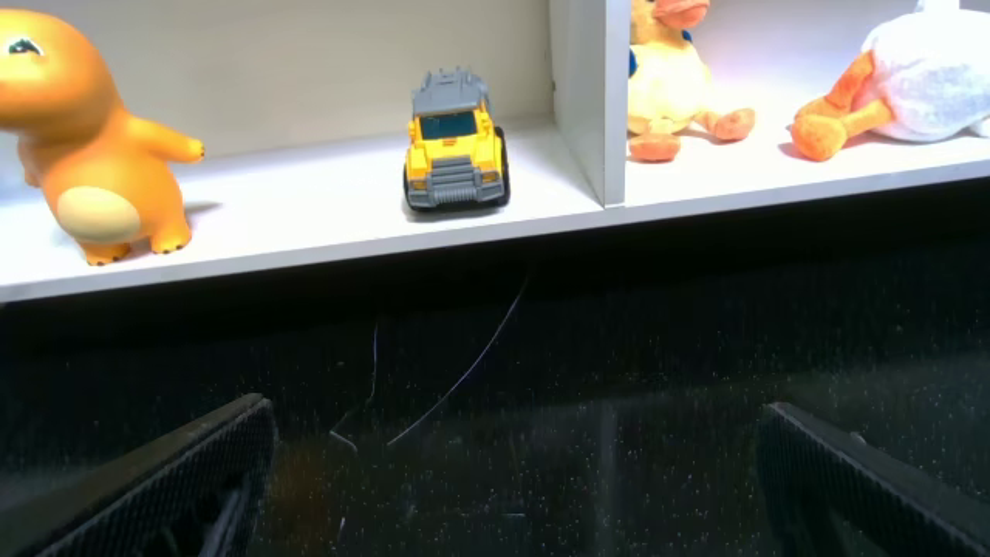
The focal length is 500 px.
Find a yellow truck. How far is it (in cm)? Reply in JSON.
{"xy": [455, 172], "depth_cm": 28.4}
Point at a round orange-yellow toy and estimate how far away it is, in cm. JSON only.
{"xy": [95, 152], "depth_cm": 27.8}
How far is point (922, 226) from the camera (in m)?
0.42
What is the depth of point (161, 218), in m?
0.31
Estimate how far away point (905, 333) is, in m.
0.32
